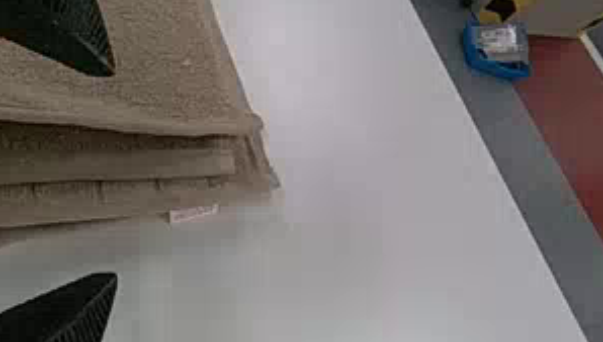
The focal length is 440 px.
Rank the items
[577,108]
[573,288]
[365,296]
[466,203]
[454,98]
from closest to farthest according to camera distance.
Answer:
1. [365,296]
2. [466,203]
3. [454,98]
4. [573,288]
5. [577,108]

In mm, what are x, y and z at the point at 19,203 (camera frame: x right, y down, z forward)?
(-126, 14, 190)

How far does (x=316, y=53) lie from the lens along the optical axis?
34.2 centimetres

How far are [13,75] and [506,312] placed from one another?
32.9 centimetres

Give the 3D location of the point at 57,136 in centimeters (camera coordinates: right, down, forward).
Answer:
(-11.9, -1.7, 20.9)

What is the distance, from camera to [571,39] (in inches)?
98.96

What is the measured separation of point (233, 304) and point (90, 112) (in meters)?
0.120

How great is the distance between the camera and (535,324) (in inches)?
12.18

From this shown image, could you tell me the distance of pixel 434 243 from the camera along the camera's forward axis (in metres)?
0.304

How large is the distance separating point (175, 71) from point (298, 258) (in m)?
0.132

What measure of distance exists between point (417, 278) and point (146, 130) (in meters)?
0.189

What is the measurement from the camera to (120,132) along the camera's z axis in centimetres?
22.4

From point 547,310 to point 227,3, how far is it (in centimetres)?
32.4

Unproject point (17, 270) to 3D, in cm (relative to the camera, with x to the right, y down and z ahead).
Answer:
(-12.9, 4.5, 19.2)

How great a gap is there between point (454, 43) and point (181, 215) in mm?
1979

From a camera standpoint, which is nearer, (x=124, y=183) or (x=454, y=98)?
(x=124, y=183)

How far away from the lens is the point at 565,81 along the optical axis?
2.253m

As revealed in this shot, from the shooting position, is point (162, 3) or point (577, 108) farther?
point (577, 108)

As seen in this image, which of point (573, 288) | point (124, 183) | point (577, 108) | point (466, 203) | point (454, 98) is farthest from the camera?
point (577, 108)

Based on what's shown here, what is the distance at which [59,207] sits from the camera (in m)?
0.199

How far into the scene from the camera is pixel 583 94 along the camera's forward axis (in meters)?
2.273

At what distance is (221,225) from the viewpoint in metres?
0.245
